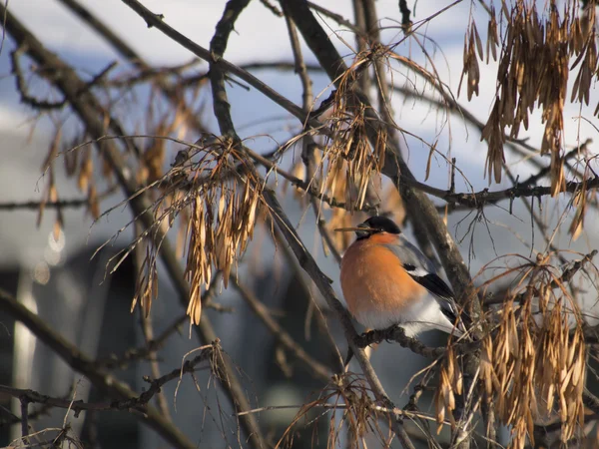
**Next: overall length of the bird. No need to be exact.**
0.15 meters.

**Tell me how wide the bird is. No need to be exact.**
0.08 meters.

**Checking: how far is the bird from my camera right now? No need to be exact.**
0.96 meters.

